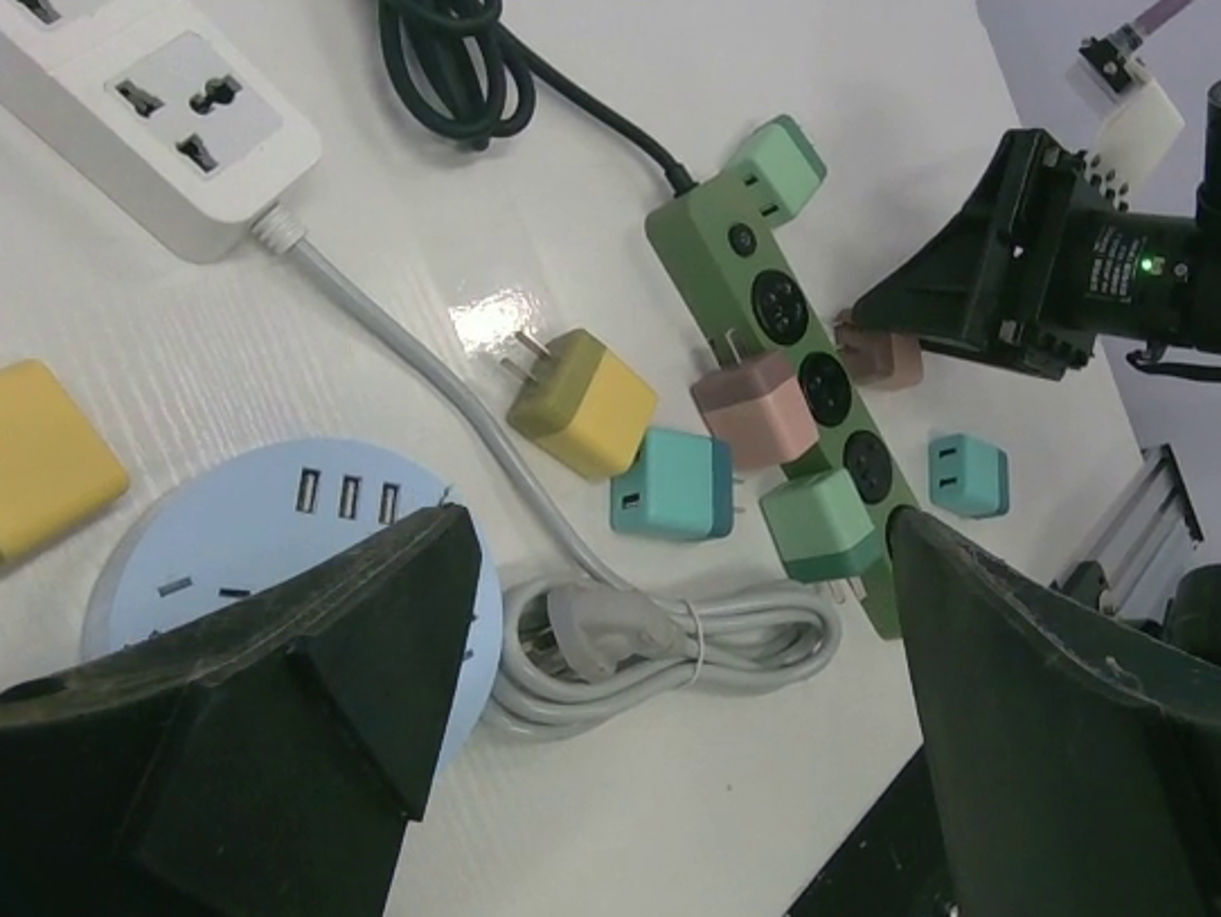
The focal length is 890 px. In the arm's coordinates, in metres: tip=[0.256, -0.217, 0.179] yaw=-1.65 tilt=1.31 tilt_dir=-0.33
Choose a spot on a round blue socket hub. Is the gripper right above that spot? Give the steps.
Round blue socket hub: pixel (282, 508)
Where the gripper would land: (321, 602)
Gap right in the image ≈ -0.024 m
Gap up in the image ≈ 0.021 m
Image right, in the arm's axes = (cos(yaw), sin(yaw)) = (cos(-1.65), sin(-1.65)) = (-0.079, -0.997)
Image up, in the arm's axes = (-sin(yaw), cos(yaw)) = (0.997, -0.079)
Move = gap right × image right + gap up × image up = -0.024 × (-0.079, -0.997) + 0.021 × (0.997, -0.079) = (0.023, 0.022) m
Goal = tip + move = (0.256, -0.217) + (0.023, 0.022) = (0.279, -0.195) m
Distance to move = √(0.023² + 0.022²) = 0.032 m
Lined up (within 0.02 m)? 0.032 ≥ 0.02, so no
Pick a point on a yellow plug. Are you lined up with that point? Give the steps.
Yellow plug: pixel (582, 406)
Where the gripper would land: (321, 602)
Gap right in the image ≈ 0.073 m
Gap up in the image ≈ 0.075 m
Image right, in the arm's axes = (cos(yaw), sin(yaw)) = (cos(-1.65), sin(-1.65)) = (-0.079, -0.997)
Image up, in the arm's axes = (-sin(yaw), cos(yaw)) = (0.997, -0.079)
Move = gap right × image right + gap up × image up = 0.073 × (-0.079, -0.997) + 0.075 × (0.997, -0.079) = (0.069, -0.079) m
Goal = tip + move = (0.256, -0.217) + (0.069, -0.079) = (0.325, -0.296) m
Distance to move = √(0.069² + (-0.079)²) = 0.105 m
Lined up (within 0.02 m)? 0.105 ≥ 0.02, so no
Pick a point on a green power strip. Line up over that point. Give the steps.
Green power strip: pixel (713, 237)
Where the gripper would land: (321, 602)
Gap right in the image ≈ 0.135 m
Gap up in the image ≈ 0.168 m
Image right, in the arm's axes = (cos(yaw), sin(yaw)) = (cos(-1.65), sin(-1.65)) = (-0.079, -0.997)
Image up, in the arm's axes = (-sin(yaw), cos(yaw)) = (0.997, -0.079)
Move = gap right × image right + gap up × image up = 0.135 × (-0.079, -0.997) + 0.168 × (0.997, -0.079) = (0.157, -0.148) m
Goal = tip + move = (0.256, -0.217) + (0.157, -0.148) = (0.413, -0.365) m
Distance to move = √(0.157² + (-0.148)²) = 0.216 m
Lined up already (within 0.02 m)? 0.216 ≥ 0.02, so no
